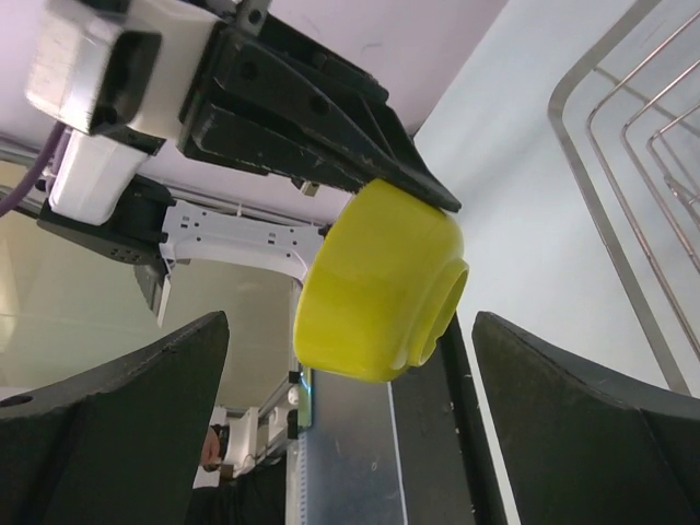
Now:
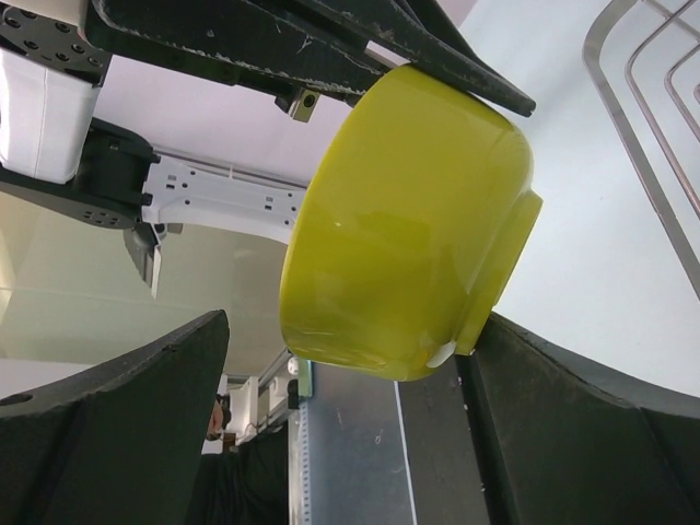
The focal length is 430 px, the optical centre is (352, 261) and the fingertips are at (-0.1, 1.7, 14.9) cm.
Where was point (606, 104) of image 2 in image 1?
[566, 155]
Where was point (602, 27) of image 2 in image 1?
[562, 92]
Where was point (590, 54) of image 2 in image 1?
[554, 113]
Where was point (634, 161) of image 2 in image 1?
[589, 204]
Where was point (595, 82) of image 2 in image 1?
[558, 137]
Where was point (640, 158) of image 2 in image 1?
[594, 202]
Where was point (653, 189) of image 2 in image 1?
[605, 229]
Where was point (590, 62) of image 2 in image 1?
[554, 120]
